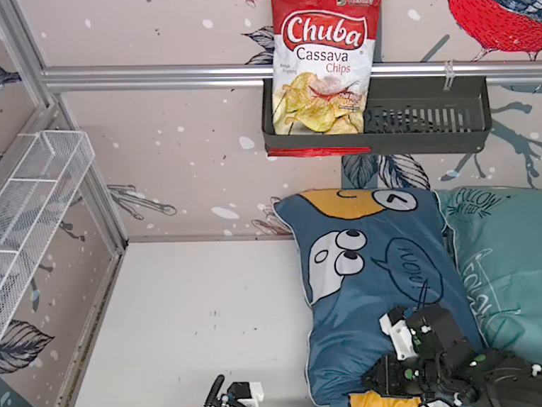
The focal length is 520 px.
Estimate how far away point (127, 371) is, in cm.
102.1
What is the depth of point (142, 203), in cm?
120.4
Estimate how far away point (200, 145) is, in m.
1.099
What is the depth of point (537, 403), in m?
0.593
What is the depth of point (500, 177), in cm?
117.4
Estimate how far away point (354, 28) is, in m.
0.845
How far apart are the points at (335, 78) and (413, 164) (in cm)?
33.8
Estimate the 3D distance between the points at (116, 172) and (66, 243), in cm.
18.7
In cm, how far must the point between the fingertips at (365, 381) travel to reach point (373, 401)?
4.5
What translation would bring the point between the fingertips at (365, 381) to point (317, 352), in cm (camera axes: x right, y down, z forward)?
-8.5, -4.5, 4.0
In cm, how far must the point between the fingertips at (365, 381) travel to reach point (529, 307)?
31.4
